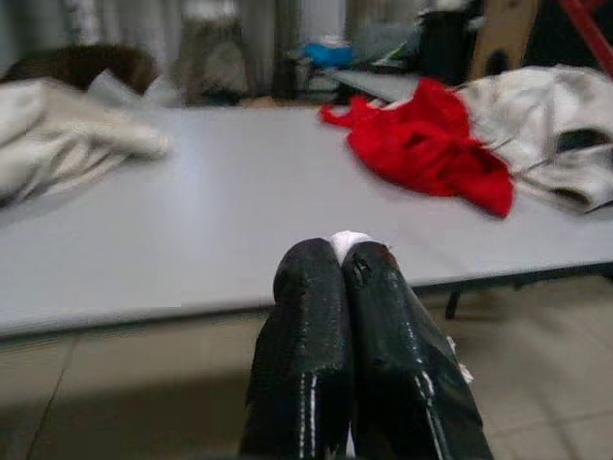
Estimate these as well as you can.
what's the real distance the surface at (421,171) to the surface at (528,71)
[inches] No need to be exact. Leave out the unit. 15
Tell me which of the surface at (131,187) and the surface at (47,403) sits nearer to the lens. surface at (131,187)
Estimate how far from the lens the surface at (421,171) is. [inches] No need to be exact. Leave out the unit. 19
